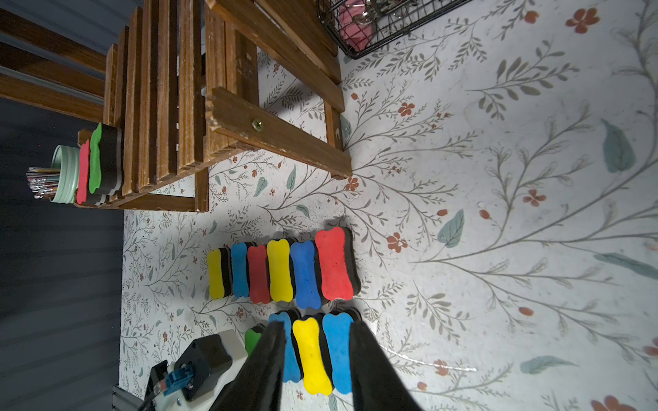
How far ahead of your fingertips is the green eraser, counting only the way the gripper faces? 182 millimeters in the pointing direction.
Shift the hand to face the green eraser: how much over and up or down? Move 246 millimeters to the left and 15 millimeters up.
